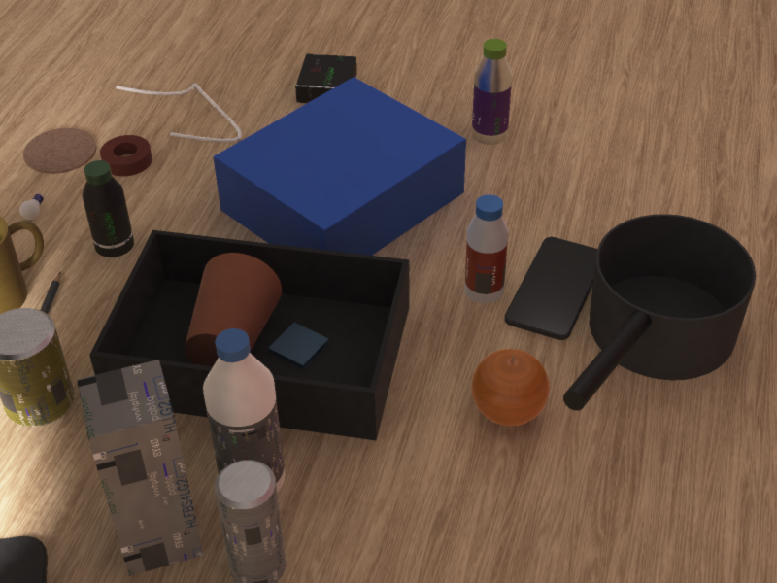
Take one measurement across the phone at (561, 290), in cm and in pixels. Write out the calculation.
Physical span: about 7.8 cm
Edges: (526, 274), (585, 301)
Span in pixels = sqrt((585 - 526)^2 + (301 - 274)^2) = 65 px
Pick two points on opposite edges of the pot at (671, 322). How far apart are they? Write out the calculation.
Physical span: about 16.0 cm
Edges: (590, 304), (737, 338)
Span in pixels = sqrt((737 - 590)^2 + (338 - 304)^2) = 151 px
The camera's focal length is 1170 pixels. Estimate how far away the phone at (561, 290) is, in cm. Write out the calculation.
Depth = focal length * physical span / span in pixels = 1170 * 7.8 / 65 = 140.4 cm
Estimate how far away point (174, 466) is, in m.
1.022
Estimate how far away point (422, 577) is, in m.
1.102
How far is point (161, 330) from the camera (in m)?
1.335
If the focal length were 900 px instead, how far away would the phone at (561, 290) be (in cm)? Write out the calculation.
Depth = focal length * physical span / span in pixels = 900 * 7.8 / 65 = 108.0 cm
